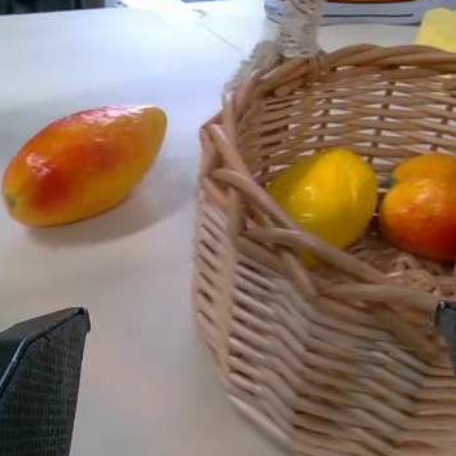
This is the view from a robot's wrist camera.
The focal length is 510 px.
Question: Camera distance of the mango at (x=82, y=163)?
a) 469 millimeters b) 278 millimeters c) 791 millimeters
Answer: b

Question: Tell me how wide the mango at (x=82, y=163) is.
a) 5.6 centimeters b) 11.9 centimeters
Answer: a

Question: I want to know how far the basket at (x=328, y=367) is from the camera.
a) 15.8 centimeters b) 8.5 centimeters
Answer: a

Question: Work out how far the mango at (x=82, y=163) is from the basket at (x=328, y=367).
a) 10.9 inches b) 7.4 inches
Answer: b

